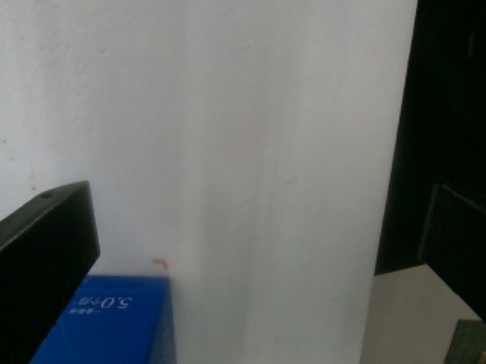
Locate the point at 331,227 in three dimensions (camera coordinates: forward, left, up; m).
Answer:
(0.217, -0.057, -0.029)

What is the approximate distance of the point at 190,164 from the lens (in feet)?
0.650

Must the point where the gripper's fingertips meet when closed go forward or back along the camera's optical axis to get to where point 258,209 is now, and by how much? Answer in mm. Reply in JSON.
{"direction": "forward", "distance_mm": 97}

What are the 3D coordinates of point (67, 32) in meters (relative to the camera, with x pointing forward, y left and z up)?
(0.170, 0.094, 0.080)

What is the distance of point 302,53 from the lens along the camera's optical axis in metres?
0.181

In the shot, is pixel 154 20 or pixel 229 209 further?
pixel 229 209

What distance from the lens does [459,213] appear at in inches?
3.29

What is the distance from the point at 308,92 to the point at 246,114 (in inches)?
1.45

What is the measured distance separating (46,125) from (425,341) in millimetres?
864

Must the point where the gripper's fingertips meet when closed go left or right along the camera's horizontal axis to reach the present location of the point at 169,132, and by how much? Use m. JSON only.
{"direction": "left", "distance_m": 0.047}

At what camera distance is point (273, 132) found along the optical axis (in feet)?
0.639

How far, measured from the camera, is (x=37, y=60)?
174mm

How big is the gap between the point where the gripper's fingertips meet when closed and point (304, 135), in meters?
0.095

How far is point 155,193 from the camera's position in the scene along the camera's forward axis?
0.203m

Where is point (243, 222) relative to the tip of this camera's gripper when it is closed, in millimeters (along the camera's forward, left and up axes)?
(99, 3, -18)

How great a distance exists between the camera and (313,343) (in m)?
0.249

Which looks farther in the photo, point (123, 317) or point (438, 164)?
point (438, 164)

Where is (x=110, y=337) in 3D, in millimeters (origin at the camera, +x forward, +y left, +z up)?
(169, 70, -82)

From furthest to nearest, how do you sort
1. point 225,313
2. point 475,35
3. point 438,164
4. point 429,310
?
point 429,310 > point 438,164 > point 475,35 > point 225,313

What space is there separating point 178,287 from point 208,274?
0.077ft

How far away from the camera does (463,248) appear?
0.083m

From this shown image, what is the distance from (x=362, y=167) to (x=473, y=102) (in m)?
0.180

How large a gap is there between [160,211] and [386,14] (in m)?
0.170

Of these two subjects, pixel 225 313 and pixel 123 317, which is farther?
pixel 225 313

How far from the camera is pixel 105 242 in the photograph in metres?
0.212

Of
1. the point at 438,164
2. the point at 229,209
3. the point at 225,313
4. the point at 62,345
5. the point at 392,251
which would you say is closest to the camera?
the point at 62,345

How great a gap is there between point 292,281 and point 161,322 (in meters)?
0.091
